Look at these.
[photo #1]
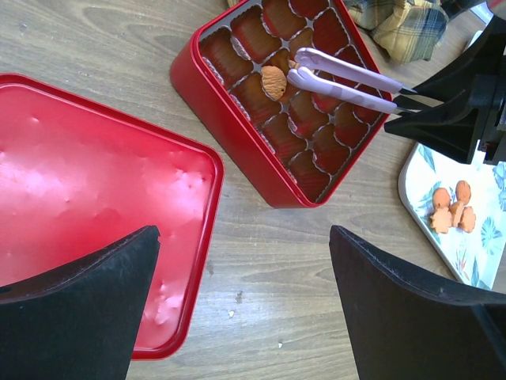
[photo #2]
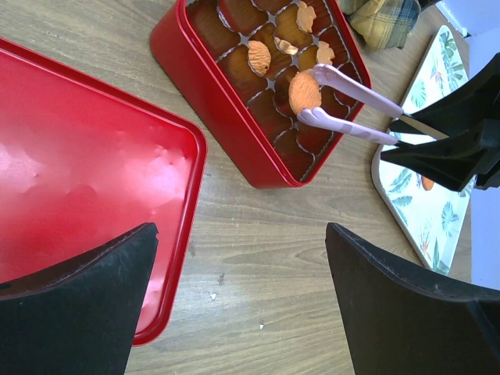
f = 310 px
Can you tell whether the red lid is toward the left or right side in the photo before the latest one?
left
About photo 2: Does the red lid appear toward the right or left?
left
